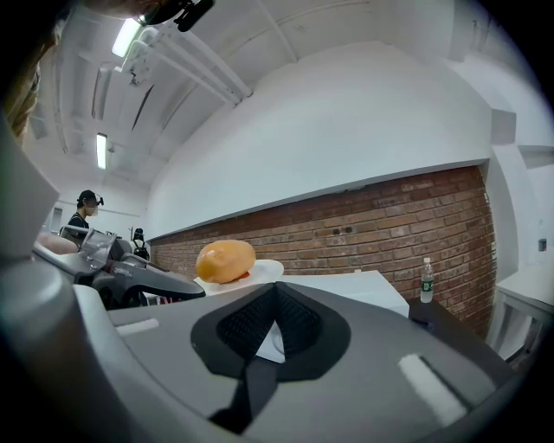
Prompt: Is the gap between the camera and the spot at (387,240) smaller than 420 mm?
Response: no

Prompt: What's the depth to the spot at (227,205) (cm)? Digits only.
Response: 101.2

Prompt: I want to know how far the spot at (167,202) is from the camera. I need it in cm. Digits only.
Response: 187.5

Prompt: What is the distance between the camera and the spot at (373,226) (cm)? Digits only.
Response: 62.2

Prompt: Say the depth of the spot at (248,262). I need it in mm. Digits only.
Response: 189

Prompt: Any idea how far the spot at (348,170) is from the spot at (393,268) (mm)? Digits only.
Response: 577

